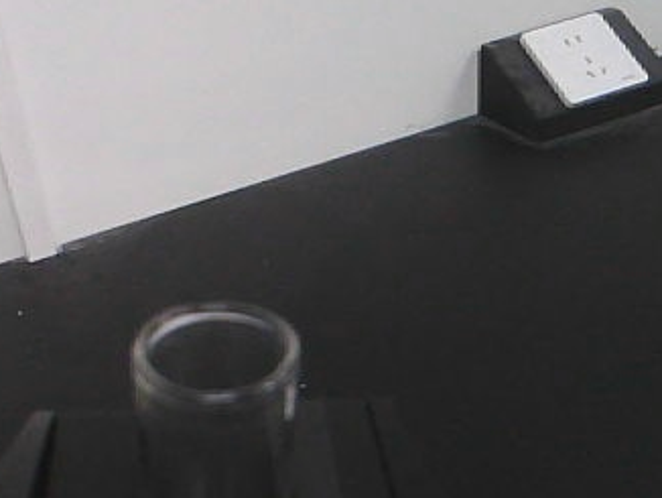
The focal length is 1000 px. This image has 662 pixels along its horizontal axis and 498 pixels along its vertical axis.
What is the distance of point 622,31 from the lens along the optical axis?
962 millimetres

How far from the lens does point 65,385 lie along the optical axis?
662mm

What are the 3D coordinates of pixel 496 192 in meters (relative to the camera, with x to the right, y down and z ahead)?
(0.134, -0.047, 0.842)

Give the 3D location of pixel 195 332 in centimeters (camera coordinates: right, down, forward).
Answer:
(-1.4, 0.8, 10.0)

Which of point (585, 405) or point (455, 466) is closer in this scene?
point (455, 466)

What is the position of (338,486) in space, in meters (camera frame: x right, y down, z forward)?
(0.001, 0.024, 0.101)

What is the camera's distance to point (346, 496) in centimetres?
10.0

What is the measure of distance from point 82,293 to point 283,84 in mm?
255

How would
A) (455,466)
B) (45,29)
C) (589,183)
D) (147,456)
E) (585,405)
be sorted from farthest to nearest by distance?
(589,183)
(45,29)
(585,405)
(455,466)
(147,456)

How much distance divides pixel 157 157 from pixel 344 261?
0.191 metres

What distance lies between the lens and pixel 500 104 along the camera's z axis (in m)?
0.939

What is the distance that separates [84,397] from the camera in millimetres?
649

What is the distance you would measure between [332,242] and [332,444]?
2.242 ft

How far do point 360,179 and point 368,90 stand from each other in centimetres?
8.7

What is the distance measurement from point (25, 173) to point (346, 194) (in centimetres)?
26.9

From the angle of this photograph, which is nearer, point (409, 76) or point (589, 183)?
point (589, 183)

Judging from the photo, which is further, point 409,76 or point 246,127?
point 409,76

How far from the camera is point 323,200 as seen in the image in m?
0.852

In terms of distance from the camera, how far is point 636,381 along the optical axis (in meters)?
0.628

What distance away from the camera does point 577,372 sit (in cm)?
63.7

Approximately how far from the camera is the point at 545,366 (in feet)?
2.116

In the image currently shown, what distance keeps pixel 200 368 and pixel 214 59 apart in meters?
0.745

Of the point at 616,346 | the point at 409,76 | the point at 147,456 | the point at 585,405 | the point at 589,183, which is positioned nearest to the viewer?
the point at 147,456
